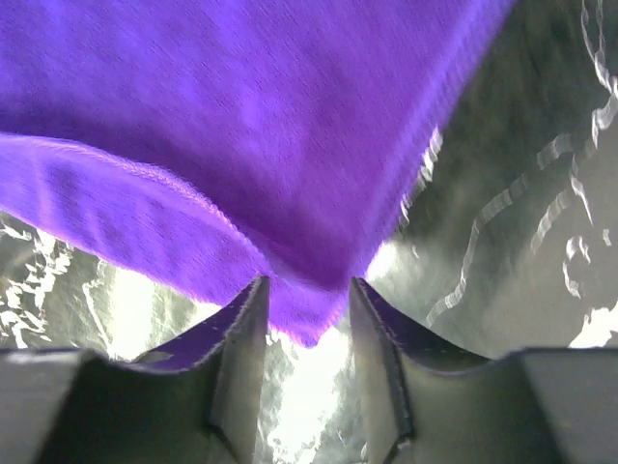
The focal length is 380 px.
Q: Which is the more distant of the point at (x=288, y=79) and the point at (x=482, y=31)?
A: point at (x=288, y=79)
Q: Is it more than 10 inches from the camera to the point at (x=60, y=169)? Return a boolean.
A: False
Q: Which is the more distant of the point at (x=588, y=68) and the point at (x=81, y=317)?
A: point at (x=81, y=317)
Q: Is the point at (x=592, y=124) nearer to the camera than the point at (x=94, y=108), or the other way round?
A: point at (x=592, y=124)
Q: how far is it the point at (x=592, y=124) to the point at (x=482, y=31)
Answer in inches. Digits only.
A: 2.0
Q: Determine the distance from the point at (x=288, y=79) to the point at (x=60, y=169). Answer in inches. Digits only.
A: 5.1
